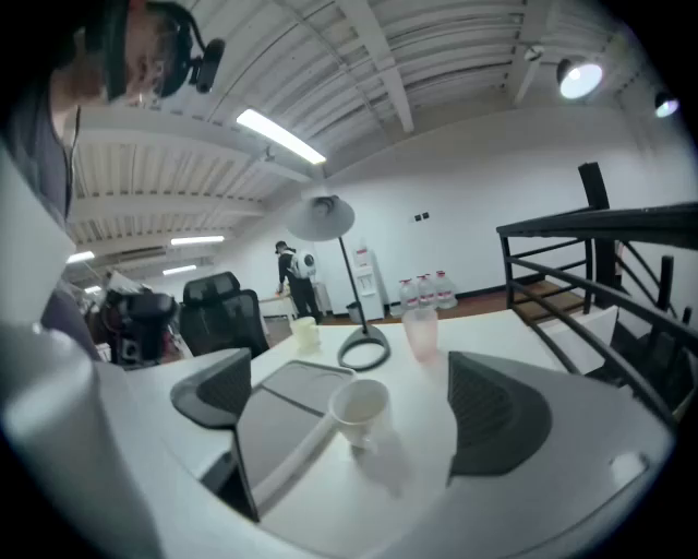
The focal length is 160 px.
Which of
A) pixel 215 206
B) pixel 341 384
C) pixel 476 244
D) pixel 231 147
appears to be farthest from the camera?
pixel 215 206

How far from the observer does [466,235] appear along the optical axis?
1.964 metres

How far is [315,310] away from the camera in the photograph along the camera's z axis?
272.2cm

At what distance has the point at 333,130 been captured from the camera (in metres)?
1.972

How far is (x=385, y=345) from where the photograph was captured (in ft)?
1.356

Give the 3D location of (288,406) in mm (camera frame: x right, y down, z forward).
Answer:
(-113, 263, 262)

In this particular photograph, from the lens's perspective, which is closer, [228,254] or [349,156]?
[349,156]

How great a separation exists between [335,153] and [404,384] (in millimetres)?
3292

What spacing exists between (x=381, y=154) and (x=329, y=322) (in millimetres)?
2948

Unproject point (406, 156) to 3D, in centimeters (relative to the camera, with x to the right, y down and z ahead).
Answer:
(91.1, -176.4, 211.5)

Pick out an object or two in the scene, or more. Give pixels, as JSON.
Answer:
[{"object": "white cup", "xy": [358, 409]}]

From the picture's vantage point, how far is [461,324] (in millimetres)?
404

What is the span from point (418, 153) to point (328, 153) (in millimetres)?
1497

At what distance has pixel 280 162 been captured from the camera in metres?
2.018

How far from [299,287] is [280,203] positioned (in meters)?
2.031

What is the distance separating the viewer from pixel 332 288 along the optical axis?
2936mm

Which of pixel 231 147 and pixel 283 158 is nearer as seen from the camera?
pixel 231 147

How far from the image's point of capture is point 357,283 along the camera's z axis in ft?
8.137
